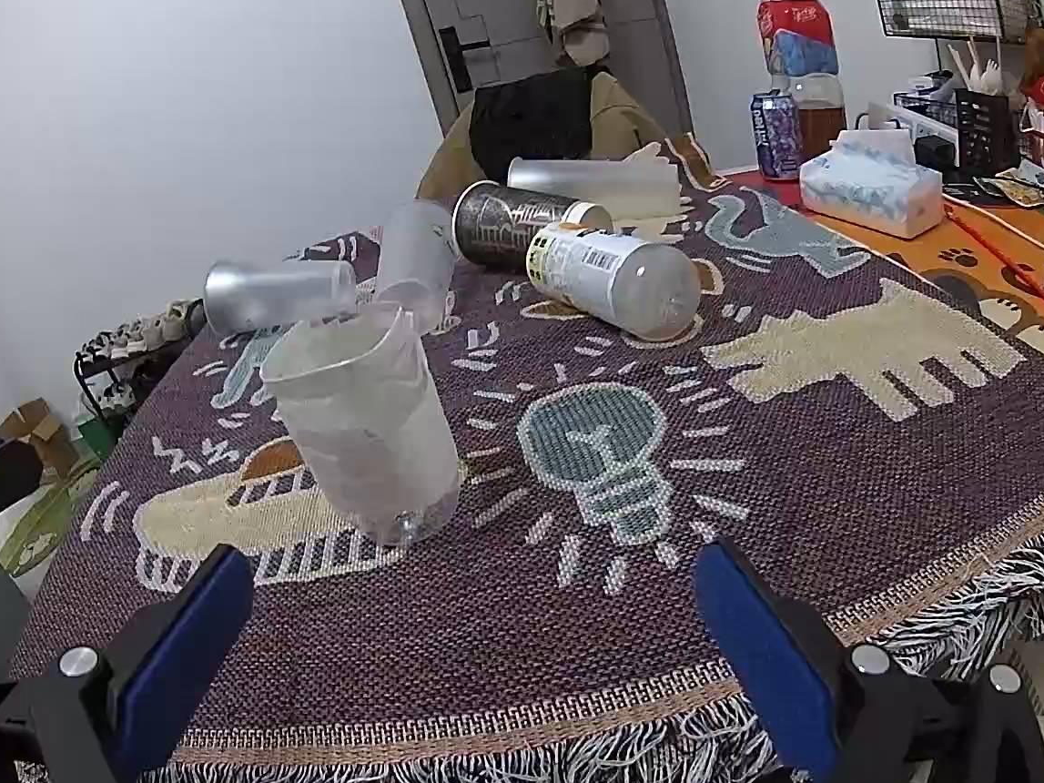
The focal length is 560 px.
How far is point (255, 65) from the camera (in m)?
1.598
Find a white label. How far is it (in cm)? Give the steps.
Location: (574, 262)
Edges: (565, 301), (594, 230)
Span in pixels = √((594 − 565)² + (301 − 230)²) = 77 px
Physical span ≈ 5.6 cm
Distance = focal length × physical span / span in pixels = 560 × 5.6 / 77 = 40.7 cm
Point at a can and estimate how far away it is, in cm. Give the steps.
Location: (494, 221)
Edges: (521, 268), (538, 192)
Span in pixels = √((538 − 521)² + (268 − 192)²) = 78 px
Physical span ≈ 7.2 cm
Distance = focal length × physical span / span in pixels = 560 × 7.2 / 78 = 51.7 cm
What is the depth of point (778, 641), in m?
0.074
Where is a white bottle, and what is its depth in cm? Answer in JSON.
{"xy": [635, 283], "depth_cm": 33.7}
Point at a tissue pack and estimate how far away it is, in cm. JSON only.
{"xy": [868, 180], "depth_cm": 40.8}
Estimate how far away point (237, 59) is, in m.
1.577
